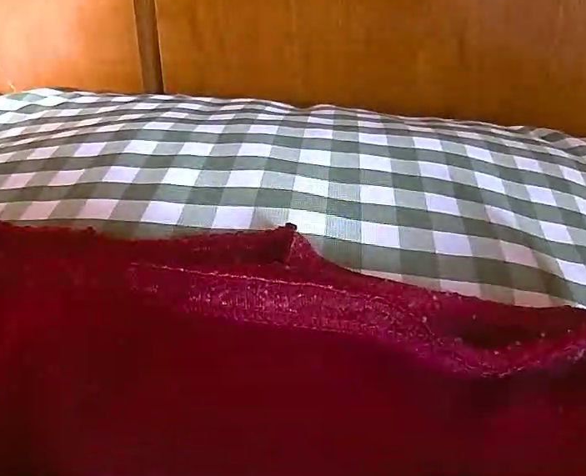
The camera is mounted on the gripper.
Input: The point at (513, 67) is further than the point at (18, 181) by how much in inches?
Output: 5.1 in.
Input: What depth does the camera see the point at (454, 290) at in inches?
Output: 7.0 in.
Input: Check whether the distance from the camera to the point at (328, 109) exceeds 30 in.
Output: Nope.
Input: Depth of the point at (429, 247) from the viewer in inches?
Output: 7.8 in.
